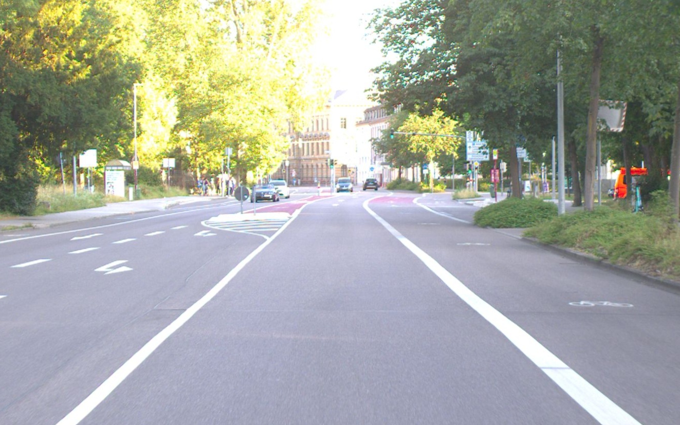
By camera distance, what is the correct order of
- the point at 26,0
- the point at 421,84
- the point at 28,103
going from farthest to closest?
the point at 28,103, the point at 26,0, the point at 421,84

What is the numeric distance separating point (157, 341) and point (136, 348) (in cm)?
51

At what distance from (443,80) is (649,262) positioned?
30.3 metres

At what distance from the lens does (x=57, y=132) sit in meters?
75.8

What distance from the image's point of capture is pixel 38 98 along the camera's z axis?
71.9m

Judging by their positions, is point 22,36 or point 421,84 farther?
point 22,36

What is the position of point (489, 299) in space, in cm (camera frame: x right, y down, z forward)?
(185, 107, 2176)

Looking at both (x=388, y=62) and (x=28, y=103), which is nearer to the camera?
(x=388, y=62)

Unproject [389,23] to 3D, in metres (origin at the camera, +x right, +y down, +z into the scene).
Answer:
(1.75, -6.58, 61.71)

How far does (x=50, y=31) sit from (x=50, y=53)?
91 centimetres

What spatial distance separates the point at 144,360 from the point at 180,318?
4.07 metres

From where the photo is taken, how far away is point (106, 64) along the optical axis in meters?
72.7

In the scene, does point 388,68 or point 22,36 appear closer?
point 388,68

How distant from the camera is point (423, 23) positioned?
61.8m

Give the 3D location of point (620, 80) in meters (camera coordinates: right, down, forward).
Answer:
(6.14, -2.87, 38.56)

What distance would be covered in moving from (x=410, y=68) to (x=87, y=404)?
157 ft

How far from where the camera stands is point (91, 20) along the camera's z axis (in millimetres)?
73295

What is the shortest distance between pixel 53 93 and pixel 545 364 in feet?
191

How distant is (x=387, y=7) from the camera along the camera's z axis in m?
61.9

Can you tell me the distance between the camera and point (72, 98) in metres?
71.1

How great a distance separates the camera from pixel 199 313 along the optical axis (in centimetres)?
1904

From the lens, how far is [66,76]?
71590 mm

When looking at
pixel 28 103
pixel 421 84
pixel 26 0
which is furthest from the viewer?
pixel 28 103
